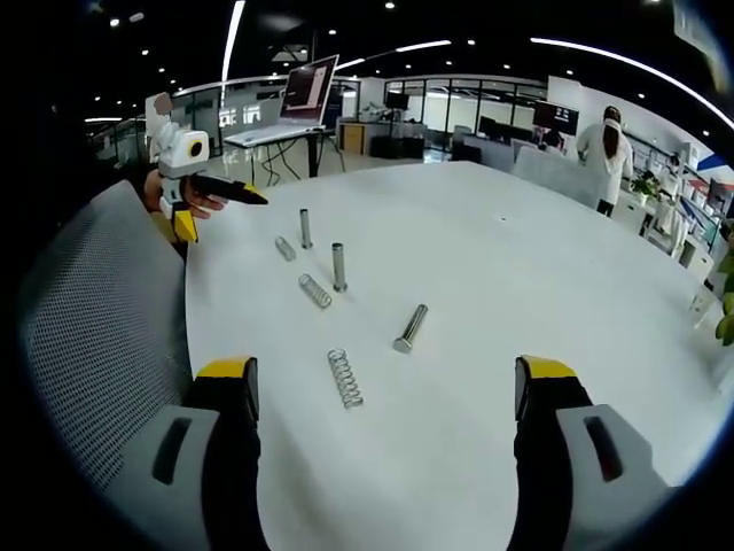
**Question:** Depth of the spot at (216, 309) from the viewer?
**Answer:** About 0.245 m.

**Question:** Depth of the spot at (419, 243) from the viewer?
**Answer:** About 0.425 m.

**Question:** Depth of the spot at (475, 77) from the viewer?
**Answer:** About 3.945 m.

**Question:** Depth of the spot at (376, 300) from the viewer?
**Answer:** About 0.284 m.

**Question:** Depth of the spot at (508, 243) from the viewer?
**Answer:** About 0.458 m.

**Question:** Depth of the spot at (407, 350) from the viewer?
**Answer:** About 0.216 m.

